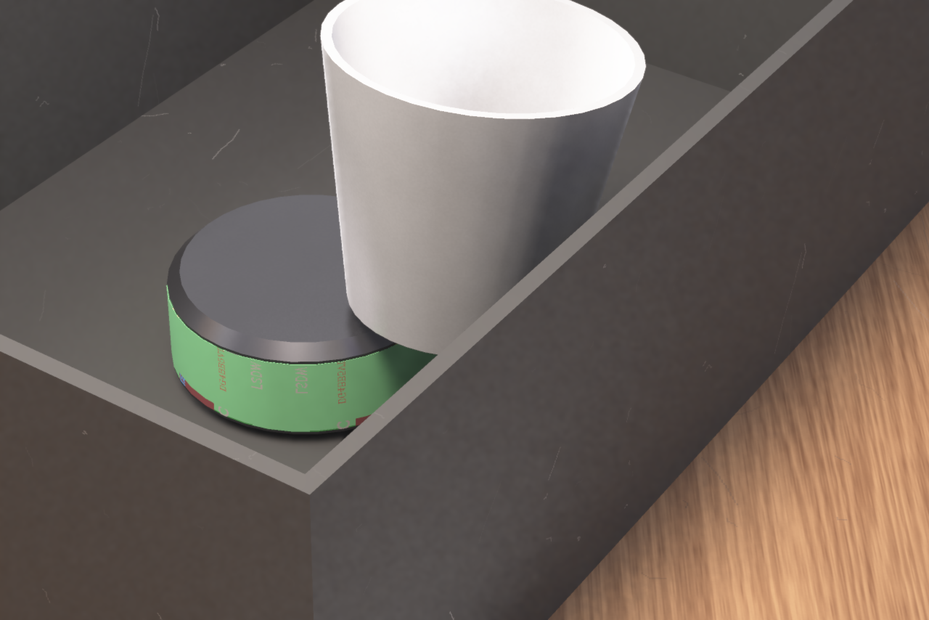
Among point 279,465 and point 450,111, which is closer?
point 279,465

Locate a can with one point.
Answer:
(279, 323)

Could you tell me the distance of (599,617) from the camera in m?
0.641

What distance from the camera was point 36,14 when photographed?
76.8 cm

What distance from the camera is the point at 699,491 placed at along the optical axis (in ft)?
2.243

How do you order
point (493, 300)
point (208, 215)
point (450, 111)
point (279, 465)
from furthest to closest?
point (208, 215) → point (493, 300) → point (450, 111) → point (279, 465)

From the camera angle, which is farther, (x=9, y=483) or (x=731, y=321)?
(x=731, y=321)

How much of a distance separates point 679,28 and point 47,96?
0.763ft

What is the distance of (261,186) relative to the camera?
80.1 cm

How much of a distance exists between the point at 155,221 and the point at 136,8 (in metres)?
0.082

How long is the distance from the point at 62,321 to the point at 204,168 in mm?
97

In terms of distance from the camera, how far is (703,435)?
0.693 metres

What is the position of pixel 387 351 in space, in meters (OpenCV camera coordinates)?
(-0.022, 0.012, 0.680)

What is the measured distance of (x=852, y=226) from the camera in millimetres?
744

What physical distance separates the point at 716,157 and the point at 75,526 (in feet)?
0.652

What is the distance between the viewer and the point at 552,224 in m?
0.638

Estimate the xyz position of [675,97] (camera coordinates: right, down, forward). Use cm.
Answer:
(7.7, -7.8, 85.3)

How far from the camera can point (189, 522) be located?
525 mm
